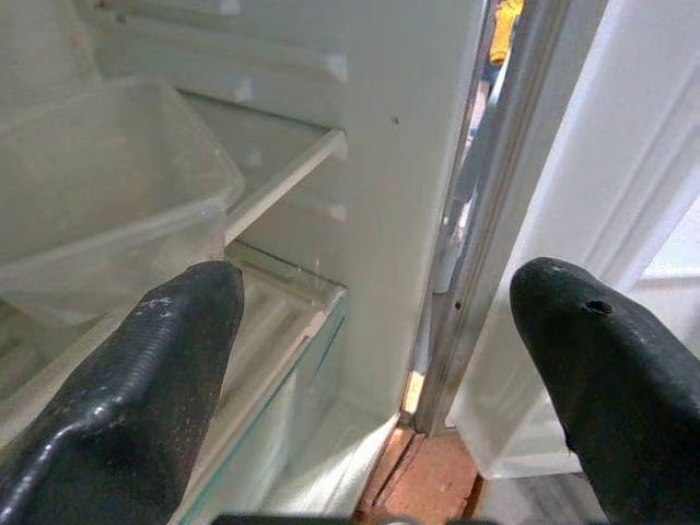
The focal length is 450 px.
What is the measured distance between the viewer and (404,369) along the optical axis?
21.56 inches

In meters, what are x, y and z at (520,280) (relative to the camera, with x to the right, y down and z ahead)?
(0.037, 0.004, 0.099)

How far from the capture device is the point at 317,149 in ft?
1.097

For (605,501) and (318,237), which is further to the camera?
(318,237)

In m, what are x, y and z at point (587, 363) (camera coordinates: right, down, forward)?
(0.039, 0.017, 0.074)

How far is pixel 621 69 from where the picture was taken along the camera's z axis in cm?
23.3

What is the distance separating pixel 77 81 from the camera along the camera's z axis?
0.408m

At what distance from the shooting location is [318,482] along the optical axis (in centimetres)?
57.5

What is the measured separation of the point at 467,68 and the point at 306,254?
0.846ft

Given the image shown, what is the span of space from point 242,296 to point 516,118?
0.832ft

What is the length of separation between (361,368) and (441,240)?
0.260 m

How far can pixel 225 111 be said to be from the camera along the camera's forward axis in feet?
1.258

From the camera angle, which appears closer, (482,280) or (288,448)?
(482,280)

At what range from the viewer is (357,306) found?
50.0cm

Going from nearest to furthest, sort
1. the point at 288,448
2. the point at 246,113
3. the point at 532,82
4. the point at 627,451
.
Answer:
1. the point at 627,451
2. the point at 532,82
3. the point at 246,113
4. the point at 288,448

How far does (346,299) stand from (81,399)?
1.450ft

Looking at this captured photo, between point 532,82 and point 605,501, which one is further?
point 532,82

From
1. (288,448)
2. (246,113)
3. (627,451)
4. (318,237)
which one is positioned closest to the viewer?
(627,451)

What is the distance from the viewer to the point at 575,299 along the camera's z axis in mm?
81

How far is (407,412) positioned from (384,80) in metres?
0.483

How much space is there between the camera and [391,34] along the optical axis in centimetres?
28.7

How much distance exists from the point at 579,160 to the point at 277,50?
8.81 inches

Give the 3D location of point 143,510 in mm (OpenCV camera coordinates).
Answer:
(-30, 35, 62)
